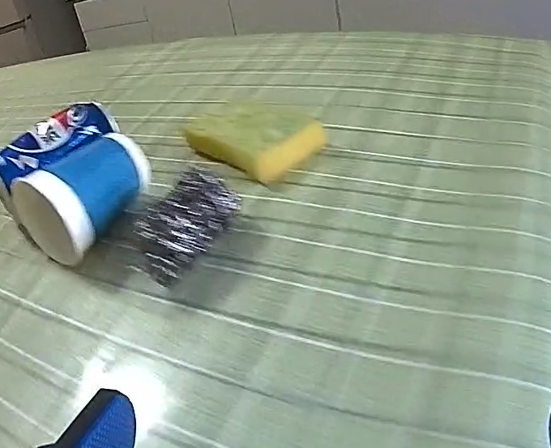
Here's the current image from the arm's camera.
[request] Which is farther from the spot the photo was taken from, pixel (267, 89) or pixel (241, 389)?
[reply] pixel (267, 89)
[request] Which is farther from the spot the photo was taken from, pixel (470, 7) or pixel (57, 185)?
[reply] pixel (470, 7)
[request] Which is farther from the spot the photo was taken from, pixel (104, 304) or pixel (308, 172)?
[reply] pixel (308, 172)
